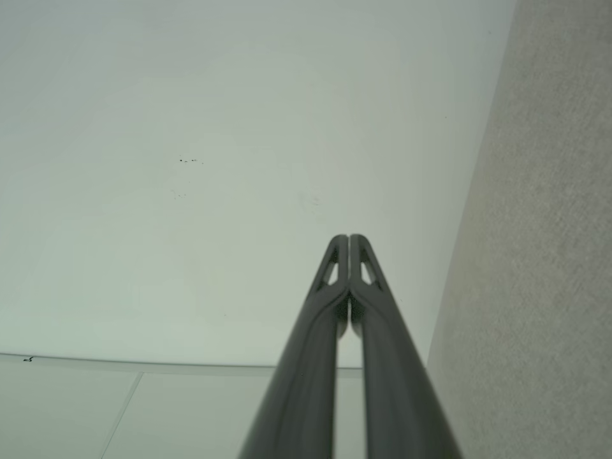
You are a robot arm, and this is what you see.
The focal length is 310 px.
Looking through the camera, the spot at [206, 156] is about 525mm away.
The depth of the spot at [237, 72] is 449mm.
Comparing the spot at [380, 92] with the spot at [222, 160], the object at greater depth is the spot at [222, 160].
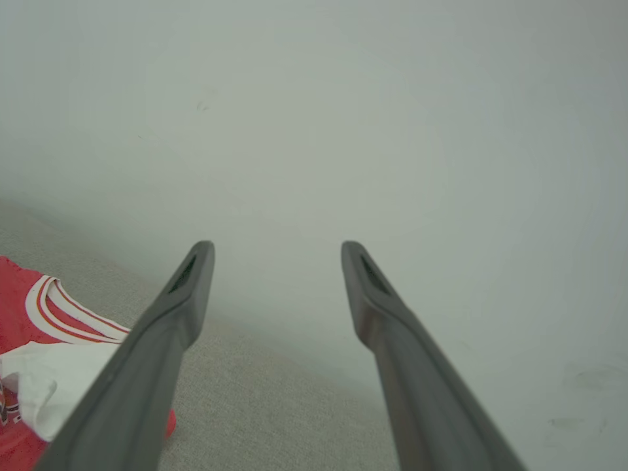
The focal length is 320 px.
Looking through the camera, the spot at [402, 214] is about 508mm away.
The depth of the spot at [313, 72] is 478mm.
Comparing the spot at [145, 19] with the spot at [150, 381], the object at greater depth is the spot at [145, 19].
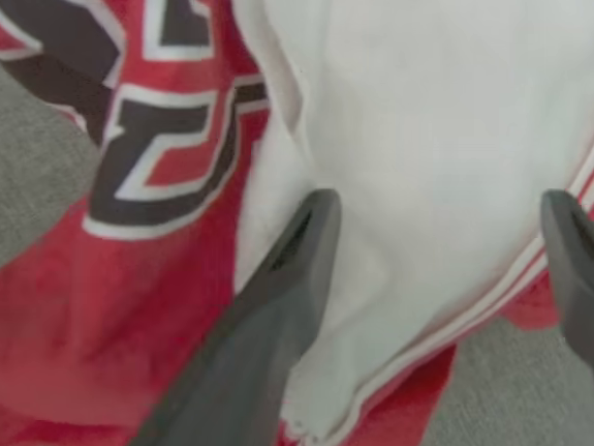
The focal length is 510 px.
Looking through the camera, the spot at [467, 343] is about 166mm away.
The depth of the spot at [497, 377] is 170mm.
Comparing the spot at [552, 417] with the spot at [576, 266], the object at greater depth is the spot at [552, 417].
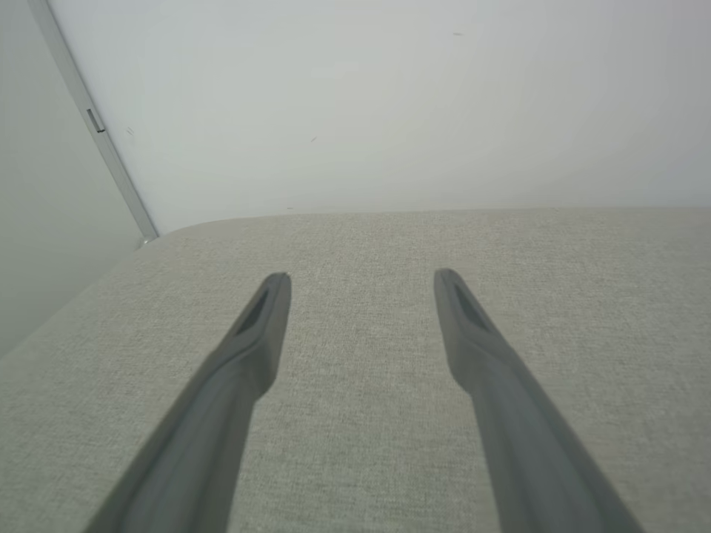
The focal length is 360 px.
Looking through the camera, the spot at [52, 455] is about 202mm away.
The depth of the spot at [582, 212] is 339mm.
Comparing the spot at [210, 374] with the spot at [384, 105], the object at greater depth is the spot at [384, 105].
